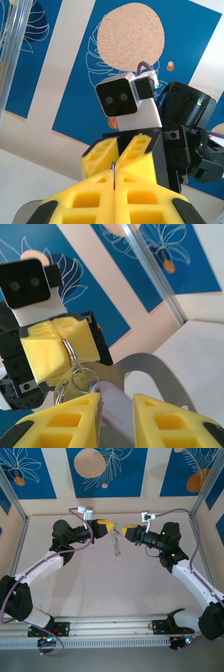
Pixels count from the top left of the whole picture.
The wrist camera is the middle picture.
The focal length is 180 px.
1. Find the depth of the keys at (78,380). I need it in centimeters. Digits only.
12.8
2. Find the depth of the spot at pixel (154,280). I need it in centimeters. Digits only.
81.7
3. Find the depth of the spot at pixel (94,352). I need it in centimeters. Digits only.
14.0
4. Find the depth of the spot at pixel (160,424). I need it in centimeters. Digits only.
7.1
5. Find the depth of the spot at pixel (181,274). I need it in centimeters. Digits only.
70.2
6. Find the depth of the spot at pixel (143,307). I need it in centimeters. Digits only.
83.1
